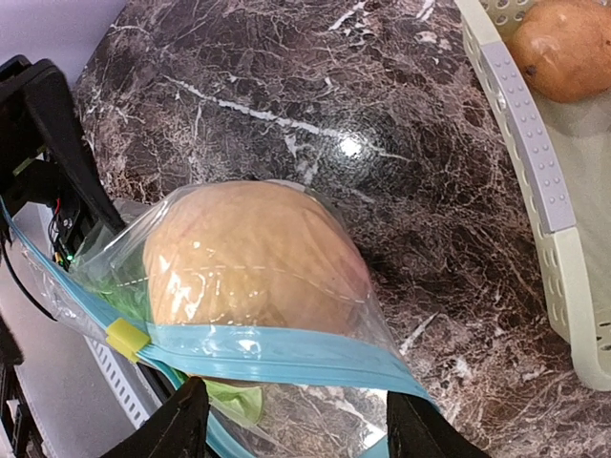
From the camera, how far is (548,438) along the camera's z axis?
135 mm

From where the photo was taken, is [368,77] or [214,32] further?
[214,32]

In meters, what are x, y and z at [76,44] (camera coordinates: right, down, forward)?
(-0.384, -0.324, 0.419)

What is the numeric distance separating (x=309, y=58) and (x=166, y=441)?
259mm

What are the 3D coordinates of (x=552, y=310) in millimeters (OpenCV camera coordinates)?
(139, 44, 136)

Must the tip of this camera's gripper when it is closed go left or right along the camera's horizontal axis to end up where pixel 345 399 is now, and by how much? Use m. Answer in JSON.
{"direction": "right", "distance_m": 0.032}

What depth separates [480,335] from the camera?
16.7cm

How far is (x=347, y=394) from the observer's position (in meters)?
0.198

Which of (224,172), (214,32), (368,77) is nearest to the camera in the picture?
(368,77)

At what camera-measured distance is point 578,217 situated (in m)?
0.144

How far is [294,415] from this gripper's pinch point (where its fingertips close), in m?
0.144

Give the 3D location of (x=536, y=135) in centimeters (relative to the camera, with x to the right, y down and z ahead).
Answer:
(8.8, -3.5, 9.5)

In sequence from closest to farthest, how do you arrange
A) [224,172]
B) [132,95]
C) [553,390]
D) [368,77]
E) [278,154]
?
[553,390]
[368,77]
[278,154]
[224,172]
[132,95]

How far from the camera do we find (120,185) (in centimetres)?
32.6

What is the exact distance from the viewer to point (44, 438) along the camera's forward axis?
41.3 cm

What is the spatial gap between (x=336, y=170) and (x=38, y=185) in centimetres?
40.1

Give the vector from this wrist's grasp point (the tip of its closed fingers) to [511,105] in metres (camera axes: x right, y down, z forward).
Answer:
(0.081, -0.099, 0.006)

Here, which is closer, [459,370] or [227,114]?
[459,370]

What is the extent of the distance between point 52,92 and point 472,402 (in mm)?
273

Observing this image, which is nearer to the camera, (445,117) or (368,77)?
(445,117)

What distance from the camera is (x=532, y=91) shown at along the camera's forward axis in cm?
15.8

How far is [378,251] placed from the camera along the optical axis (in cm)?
20.0

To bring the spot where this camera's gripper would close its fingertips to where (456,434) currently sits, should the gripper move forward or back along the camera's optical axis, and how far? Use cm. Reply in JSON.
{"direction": "back", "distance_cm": 3.5}

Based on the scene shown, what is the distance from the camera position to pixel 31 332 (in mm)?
429

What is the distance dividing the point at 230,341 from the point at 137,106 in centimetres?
34.7

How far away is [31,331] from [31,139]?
501 millimetres

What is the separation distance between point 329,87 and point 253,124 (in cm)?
6.8
